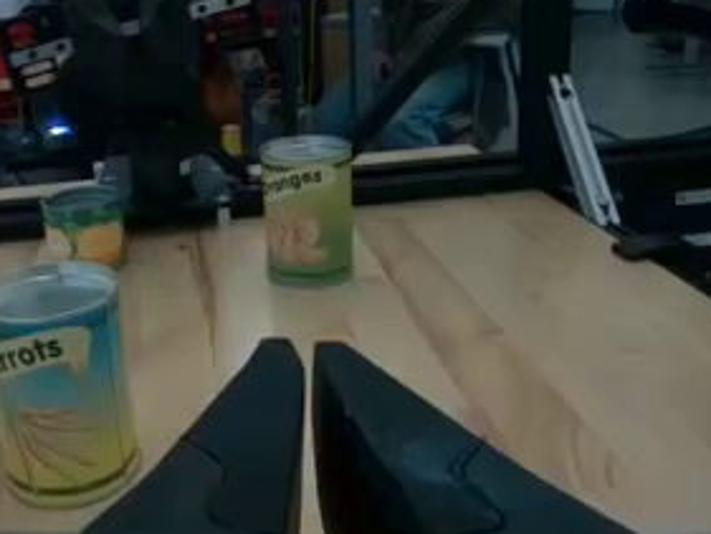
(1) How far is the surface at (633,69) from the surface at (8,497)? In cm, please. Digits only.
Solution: 541.6
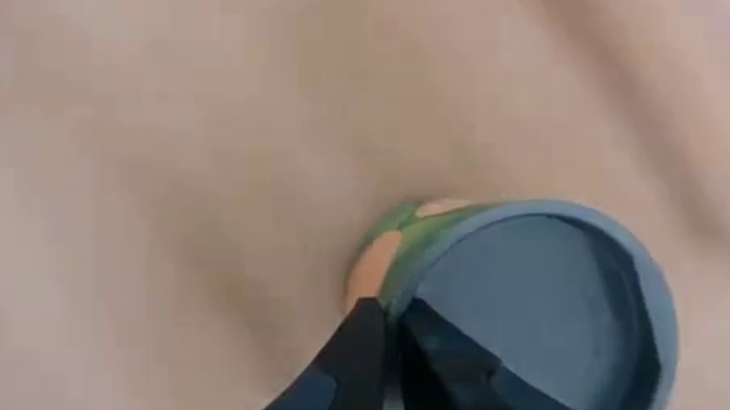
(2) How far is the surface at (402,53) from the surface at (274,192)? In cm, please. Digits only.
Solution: 5.7
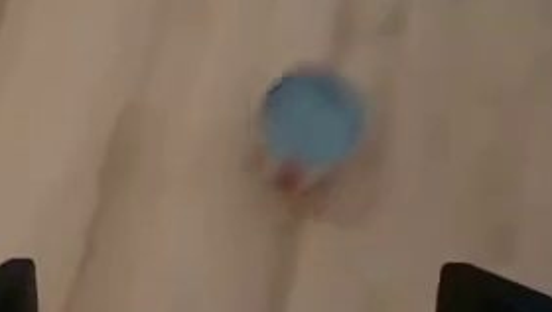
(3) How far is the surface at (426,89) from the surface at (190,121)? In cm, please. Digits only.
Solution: 17.9
